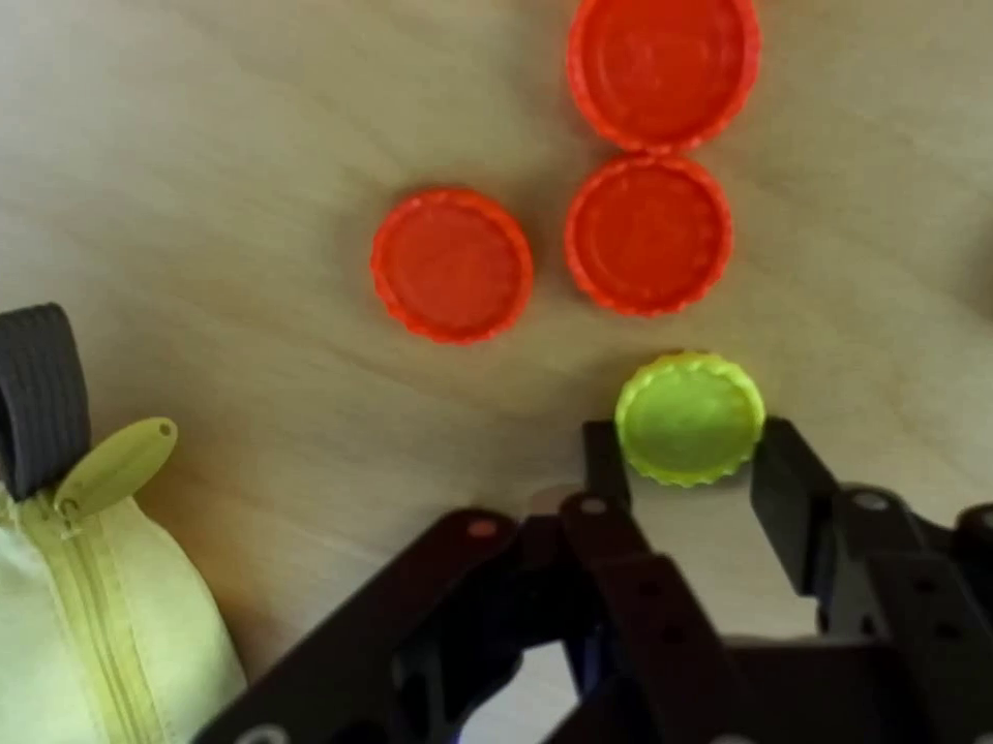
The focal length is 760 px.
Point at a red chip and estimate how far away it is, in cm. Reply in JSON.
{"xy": [661, 53], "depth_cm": 12.8}
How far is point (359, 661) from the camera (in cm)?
9.0
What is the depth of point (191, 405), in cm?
18.0
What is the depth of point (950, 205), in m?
0.14
